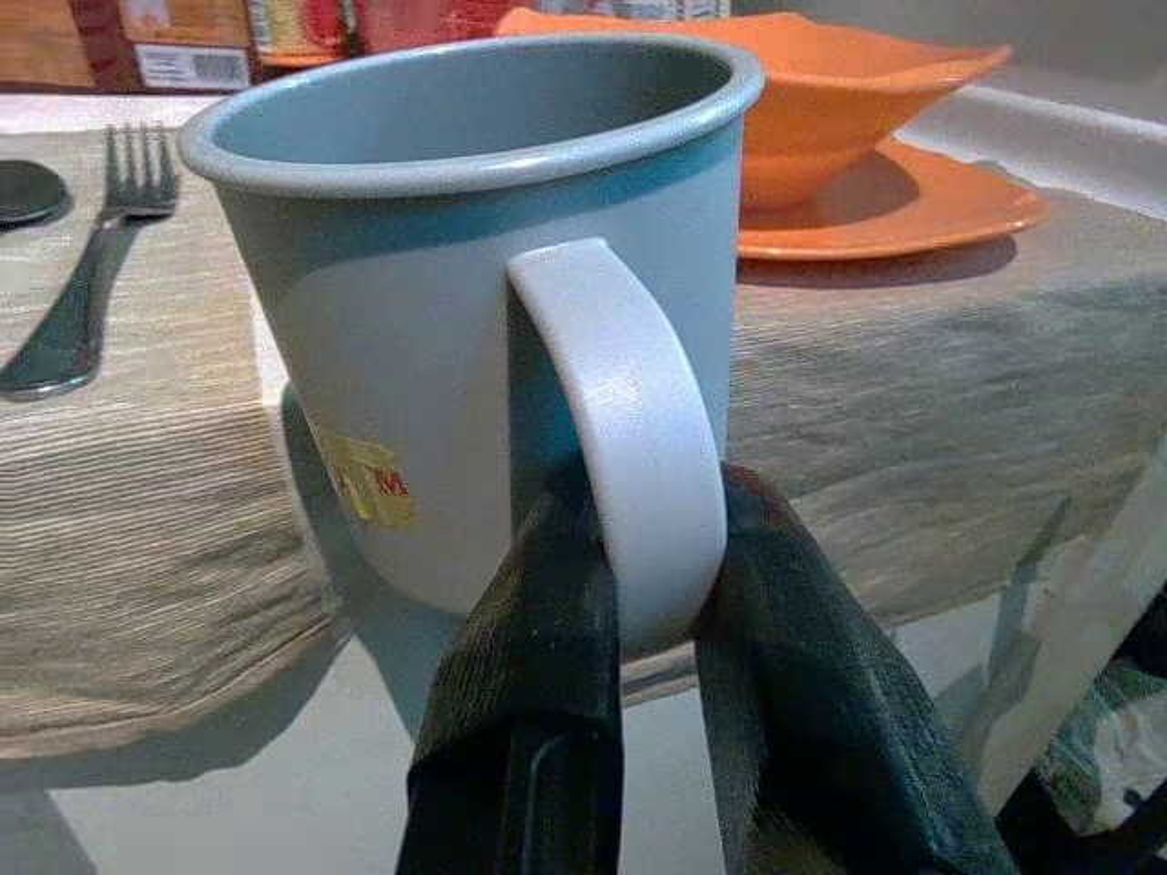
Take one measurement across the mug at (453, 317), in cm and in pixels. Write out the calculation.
Real size ≈ 11.3 cm
Edges: (430, 604), (477, 42)
Apparent size = √((477 − 430)² + (604 − 42)²) = 564 px
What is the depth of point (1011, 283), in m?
0.262
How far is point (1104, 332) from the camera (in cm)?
27.9
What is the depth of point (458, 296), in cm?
9.3
